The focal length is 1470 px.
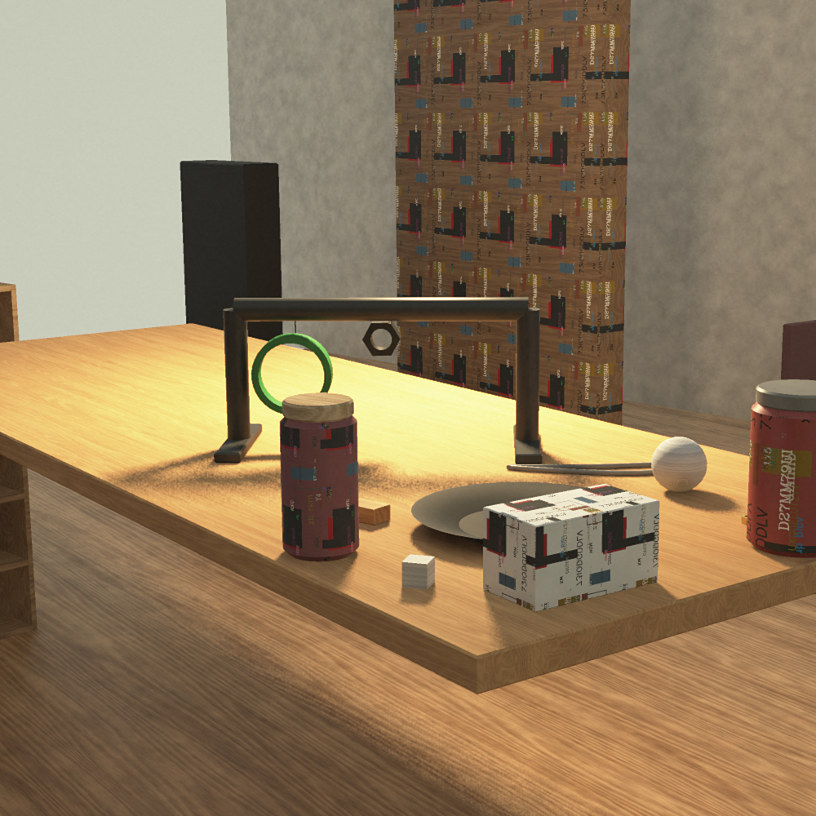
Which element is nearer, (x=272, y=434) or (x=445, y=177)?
(x=272, y=434)

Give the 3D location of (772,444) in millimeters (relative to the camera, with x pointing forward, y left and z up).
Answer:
(1283, -317, -32)

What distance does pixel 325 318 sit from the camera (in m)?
1.69

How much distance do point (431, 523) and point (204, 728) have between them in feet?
4.31

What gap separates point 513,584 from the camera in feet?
3.88

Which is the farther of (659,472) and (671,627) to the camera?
(659,472)

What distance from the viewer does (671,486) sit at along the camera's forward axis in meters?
1.50

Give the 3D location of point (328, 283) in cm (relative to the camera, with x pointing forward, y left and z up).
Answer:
(636.3, 34.4, 53.8)

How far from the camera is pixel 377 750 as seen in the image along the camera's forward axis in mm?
2444

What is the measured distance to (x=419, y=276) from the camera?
4045 mm

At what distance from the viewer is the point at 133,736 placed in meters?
2.51

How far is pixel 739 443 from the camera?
4.63 meters

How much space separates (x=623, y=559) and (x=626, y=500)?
0.161ft

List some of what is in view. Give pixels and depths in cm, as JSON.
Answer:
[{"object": "ball", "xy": [679, 464], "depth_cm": 149.0}]

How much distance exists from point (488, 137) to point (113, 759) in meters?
1.94

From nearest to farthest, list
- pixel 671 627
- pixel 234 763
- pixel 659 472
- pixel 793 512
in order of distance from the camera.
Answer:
pixel 671 627, pixel 793 512, pixel 659 472, pixel 234 763

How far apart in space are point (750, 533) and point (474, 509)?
0.884 feet

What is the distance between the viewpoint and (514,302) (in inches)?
66.00
